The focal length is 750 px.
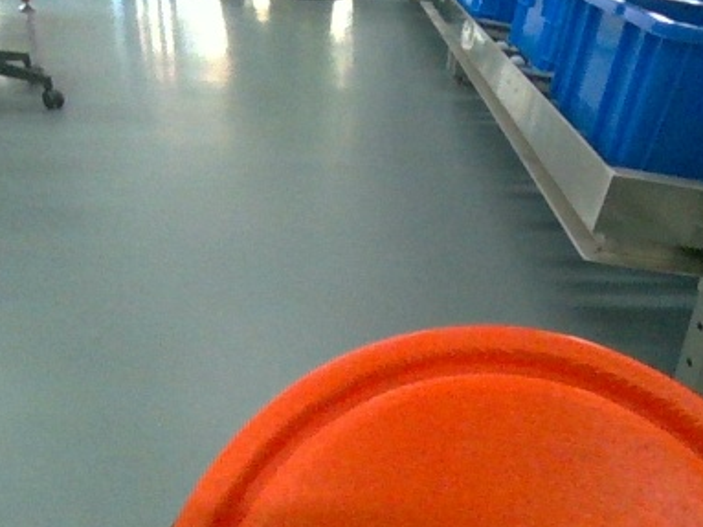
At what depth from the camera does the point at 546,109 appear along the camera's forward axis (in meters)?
1.027

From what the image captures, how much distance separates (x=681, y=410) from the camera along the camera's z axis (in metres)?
0.074

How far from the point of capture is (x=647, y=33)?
2.627ft

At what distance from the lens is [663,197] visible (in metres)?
0.802

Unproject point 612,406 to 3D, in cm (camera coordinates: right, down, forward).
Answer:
(2.7, 1.5, 7.6)

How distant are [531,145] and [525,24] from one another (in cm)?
43.5

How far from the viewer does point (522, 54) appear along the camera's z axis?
1.398m

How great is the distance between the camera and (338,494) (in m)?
0.078

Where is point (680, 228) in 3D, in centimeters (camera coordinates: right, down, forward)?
(36.6, -3.9, 82.1)

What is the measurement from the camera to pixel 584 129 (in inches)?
37.66

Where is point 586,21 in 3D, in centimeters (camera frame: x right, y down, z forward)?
(31.1, -32.2, 99.6)

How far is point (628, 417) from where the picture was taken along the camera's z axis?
7.6cm

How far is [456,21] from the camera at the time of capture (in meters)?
1.768
